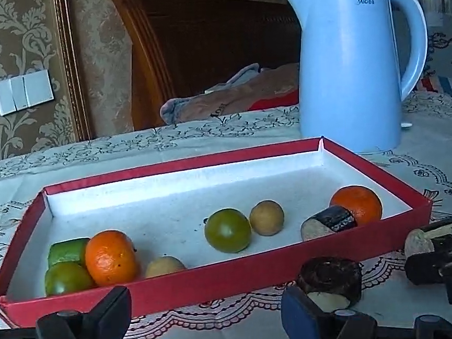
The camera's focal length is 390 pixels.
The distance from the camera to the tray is 39.2 cm.
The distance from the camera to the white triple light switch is 94.1 cm.
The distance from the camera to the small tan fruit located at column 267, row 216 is 30.2 cm.
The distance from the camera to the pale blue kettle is 45.9 cm.
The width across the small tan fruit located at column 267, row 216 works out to 2.7 cm.
